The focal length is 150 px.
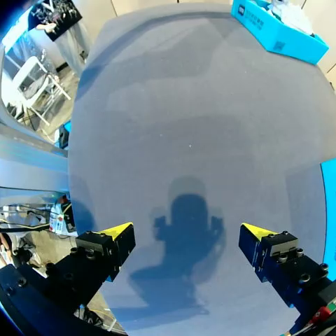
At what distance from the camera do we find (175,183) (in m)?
0.28

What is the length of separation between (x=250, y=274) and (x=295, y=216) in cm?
16.7

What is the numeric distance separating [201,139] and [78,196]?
0.31m

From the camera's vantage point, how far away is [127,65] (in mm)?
346

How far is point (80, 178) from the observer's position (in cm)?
30.9

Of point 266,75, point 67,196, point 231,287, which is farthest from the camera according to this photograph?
point 67,196

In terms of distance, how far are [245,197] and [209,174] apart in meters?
0.09

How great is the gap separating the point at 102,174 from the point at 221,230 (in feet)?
0.89

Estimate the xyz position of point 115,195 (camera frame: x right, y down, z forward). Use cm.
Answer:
(-10.9, 5.6, 28.9)

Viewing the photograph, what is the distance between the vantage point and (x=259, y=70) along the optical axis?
0.29 metres

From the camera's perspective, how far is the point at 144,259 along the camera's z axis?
261mm

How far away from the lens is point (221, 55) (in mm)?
311

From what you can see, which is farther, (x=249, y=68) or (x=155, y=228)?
(x=249, y=68)

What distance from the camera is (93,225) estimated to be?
28.7 cm

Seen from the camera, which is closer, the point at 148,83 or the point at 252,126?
the point at 252,126

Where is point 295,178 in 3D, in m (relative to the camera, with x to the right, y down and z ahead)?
(0.280, 0.023, 0.237)

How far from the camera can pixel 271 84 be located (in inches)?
10.91

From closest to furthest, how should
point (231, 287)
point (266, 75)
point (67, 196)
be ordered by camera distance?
point (231, 287) < point (266, 75) < point (67, 196)

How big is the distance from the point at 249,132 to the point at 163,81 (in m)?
0.24

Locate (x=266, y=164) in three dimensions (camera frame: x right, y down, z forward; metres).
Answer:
(0.200, -0.008, 0.254)

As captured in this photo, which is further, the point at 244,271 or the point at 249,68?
the point at 249,68

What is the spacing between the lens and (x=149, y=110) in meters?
0.31
